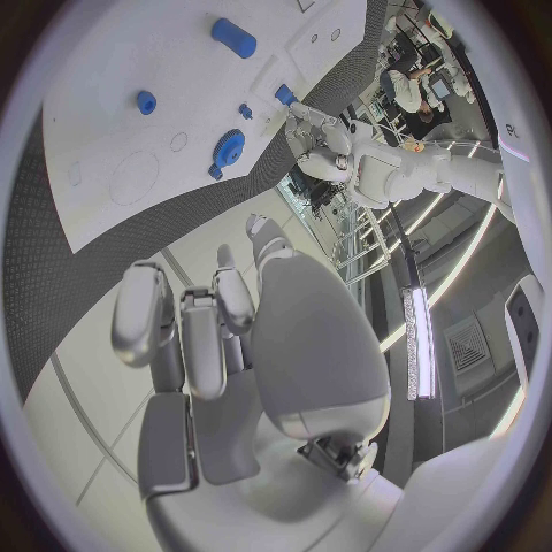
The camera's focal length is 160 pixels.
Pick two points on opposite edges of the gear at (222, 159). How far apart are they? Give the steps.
Physical span ≈ 7.5 cm
Edges: (212, 176), (240, 131)
Apparent span = √((240 - 212)² + (176 - 131)²) = 53 px
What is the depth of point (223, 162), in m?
0.221
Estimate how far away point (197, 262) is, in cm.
100.5
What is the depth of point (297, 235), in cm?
131.6
